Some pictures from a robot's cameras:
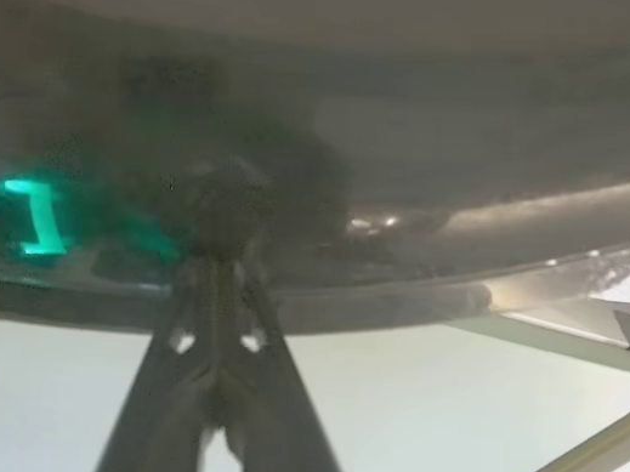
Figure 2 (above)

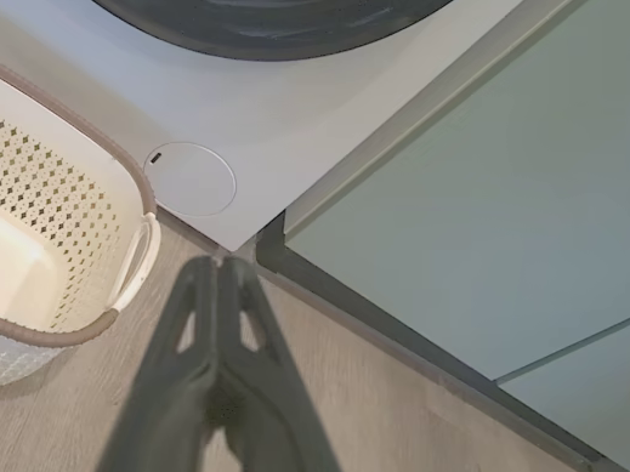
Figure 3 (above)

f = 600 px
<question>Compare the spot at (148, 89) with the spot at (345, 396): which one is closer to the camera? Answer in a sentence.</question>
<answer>I'd say the spot at (148, 89).</answer>
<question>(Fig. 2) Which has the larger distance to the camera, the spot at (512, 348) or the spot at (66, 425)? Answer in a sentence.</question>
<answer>The spot at (66, 425) is farther.</answer>
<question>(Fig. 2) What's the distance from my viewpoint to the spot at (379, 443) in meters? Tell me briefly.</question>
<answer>0.436 m, roughly.</answer>
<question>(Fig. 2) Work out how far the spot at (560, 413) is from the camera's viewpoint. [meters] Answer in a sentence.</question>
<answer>It's roughly 0.416 m from the lens.</answer>
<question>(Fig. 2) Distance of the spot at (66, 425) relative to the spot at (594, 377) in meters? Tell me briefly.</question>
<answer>Estimated: 0.356 m.</answer>
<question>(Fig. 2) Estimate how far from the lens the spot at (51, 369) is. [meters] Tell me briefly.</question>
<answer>Roughly 0.372 m.</answer>
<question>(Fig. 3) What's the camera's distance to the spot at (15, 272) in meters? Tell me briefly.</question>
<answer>Maybe 0.573 m.</answer>
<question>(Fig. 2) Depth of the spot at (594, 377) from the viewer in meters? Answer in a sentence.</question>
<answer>Its depth is about 0.390 m.</answer>
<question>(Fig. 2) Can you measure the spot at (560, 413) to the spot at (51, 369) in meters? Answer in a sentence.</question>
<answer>That's roughly 0.332 m.</answer>
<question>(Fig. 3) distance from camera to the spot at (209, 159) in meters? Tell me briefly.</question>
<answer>Somewhere near 0.682 m.</answer>
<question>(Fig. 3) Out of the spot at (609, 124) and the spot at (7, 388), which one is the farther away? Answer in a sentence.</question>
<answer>I think the spot at (609, 124).</answer>
